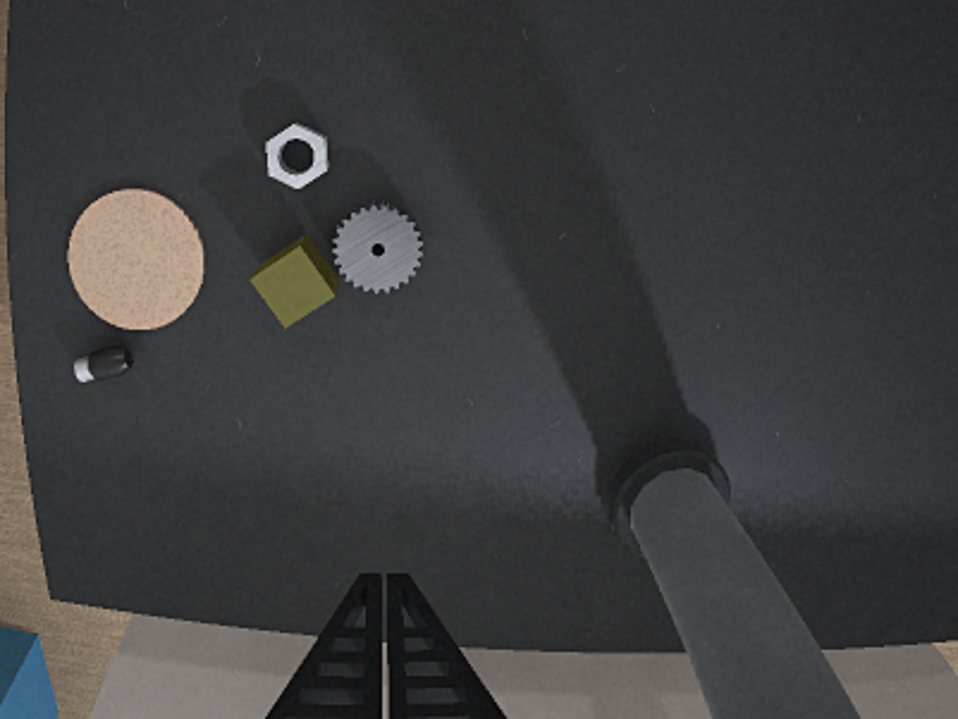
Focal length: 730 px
[request] How far forward, along the gripper's axis, is the gear at [373, 259] from the tips of the jaws (inches)?
[reply] 11 inches
[request] How far forward, along the gripper's axis, is the coaster at [137, 259] from the tips of the jaws (inches)?
[reply] 12 inches
[request] How far forward, along the gripper's axis, is the plug at [103, 364] from the tips of the jaws (inches)?
[reply] 11 inches
[request] How far forward, along the gripper's axis, is the cube at [295, 280] from the tips of the jaws (inches)?
[reply] 11 inches
[request] How far forward, along the gripper's axis, is the nut at [283, 168] from the tips of the jaws (inches)?
[reply] 12 inches
[request] How far forward, along the gripper's axis, is the point at [132, 56] from the tips of the jaws (inches)?
[reply] 12 inches
[request] What move in the plane normal to the approach direction makes the tool tip face the nut at [283, 168] head-on (inches)?
[reply] 2 inches to the left; 2 inches up
